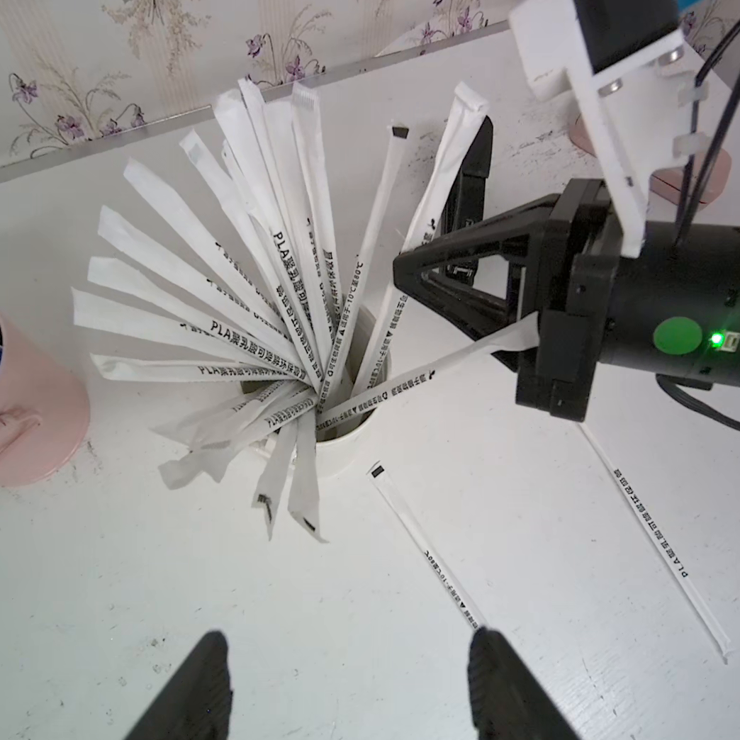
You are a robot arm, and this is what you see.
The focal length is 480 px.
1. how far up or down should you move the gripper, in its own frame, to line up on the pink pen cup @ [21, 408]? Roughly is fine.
The gripper should go 5 centimetres down.
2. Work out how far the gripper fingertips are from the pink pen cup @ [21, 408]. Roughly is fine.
It measures 28 centimetres.
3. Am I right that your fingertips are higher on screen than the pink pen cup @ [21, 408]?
No.
